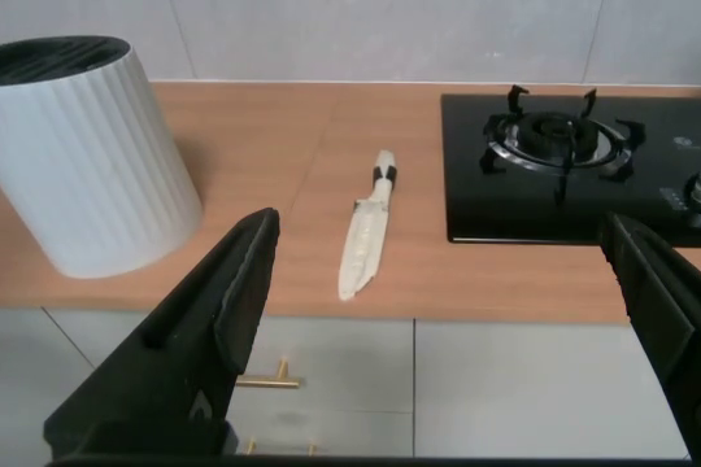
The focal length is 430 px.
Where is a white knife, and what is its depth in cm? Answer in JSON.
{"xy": [368, 226], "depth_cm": 47.2}
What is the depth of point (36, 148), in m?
0.352
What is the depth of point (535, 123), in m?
0.662
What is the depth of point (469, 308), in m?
0.412
